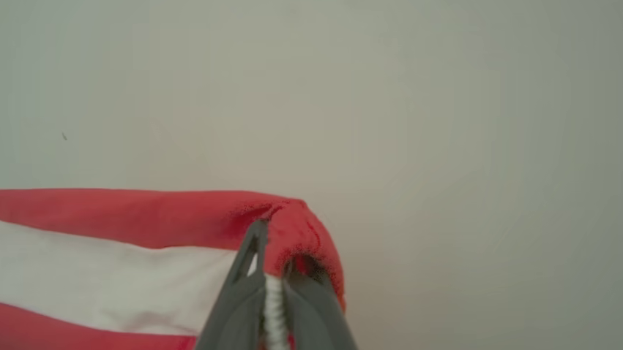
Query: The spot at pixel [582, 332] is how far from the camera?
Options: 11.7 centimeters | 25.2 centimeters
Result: 25.2 centimeters
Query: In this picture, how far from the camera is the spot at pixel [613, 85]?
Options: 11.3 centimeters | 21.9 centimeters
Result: 21.9 centimeters
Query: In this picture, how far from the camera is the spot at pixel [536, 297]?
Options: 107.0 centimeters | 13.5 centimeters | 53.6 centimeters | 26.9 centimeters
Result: 26.9 centimeters
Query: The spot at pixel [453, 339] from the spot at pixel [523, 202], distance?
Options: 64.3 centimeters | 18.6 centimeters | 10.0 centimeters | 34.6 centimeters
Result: 18.6 centimeters
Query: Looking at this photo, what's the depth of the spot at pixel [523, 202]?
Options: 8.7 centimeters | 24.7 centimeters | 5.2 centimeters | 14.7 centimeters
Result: 24.7 centimeters
